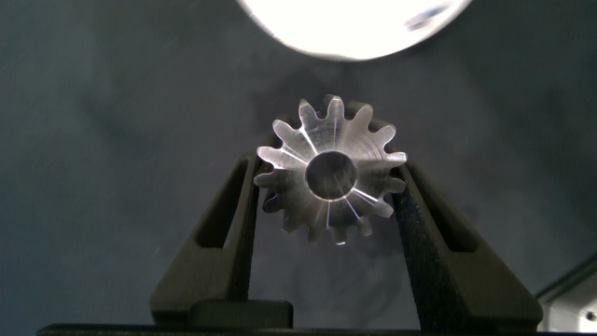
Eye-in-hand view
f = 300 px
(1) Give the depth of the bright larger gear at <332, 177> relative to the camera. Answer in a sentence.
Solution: Looking through the camera, the bright larger gear at <332, 177> is about 103mm away.
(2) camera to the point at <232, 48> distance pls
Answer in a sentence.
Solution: The estimated depth of the point at <232, 48> from the camera is 163mm.
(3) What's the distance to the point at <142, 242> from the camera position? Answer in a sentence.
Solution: The point at <142, 242> is at a depth of 185mm.
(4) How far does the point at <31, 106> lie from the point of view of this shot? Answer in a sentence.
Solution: The z-distance from the camera to the point at <31, 106> is 164mm.
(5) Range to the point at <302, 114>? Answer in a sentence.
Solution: From where the picture was taken, the point at <302, 114> is about 98mm away.
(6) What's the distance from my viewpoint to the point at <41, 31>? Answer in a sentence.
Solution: Looking through the camera, the point at <41, 31> is about 156mm away.
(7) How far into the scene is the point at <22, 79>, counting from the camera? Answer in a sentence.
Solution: The point at <22, 79> lies at roughly 161mm from the camera.
